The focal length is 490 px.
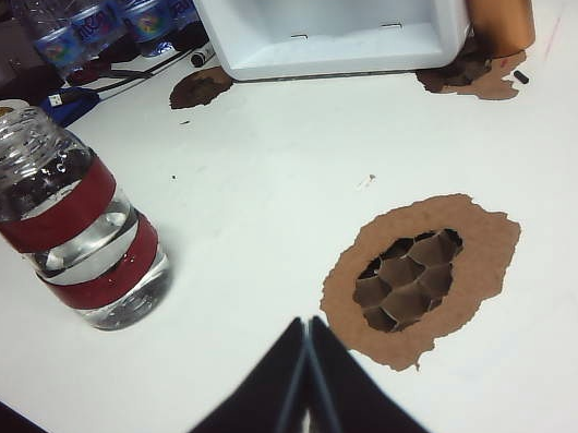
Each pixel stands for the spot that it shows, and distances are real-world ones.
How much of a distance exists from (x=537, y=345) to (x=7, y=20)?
1.979 m

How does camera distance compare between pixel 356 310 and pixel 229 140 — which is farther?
pixel 229 140

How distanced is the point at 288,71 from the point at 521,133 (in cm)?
24.7

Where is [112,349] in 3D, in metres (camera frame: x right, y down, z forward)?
(-0.104, 0.078, 0.298)

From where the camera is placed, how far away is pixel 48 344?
322 mm

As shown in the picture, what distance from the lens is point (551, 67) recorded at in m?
0.364

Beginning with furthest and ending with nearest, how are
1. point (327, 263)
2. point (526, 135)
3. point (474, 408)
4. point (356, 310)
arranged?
point (526, 135) → point (327, 263) → point (356, 310) → point (474, 408)

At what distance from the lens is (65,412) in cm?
27.6

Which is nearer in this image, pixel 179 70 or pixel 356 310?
pixel 356 310

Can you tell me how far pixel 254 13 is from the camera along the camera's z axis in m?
0.514

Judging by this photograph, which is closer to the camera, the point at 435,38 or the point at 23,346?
the point at 23,346

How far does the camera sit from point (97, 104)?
2.082 feet

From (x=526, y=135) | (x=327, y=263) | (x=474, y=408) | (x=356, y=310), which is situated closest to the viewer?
(x=474, y=408)

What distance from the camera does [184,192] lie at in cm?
40.1

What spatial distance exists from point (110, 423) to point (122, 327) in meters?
0.061

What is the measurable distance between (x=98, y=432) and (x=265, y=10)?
41.5 cm

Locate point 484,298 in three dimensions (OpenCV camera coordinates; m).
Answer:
(0.094, 0.039, 0.240)

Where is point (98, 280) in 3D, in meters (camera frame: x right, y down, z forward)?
(-0.105, 0.035, 0.279)

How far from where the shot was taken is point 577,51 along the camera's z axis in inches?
14.46

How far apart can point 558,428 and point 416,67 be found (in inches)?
12.14

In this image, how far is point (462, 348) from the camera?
0.225 meters

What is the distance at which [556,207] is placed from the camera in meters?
0.265

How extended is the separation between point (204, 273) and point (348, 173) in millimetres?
120
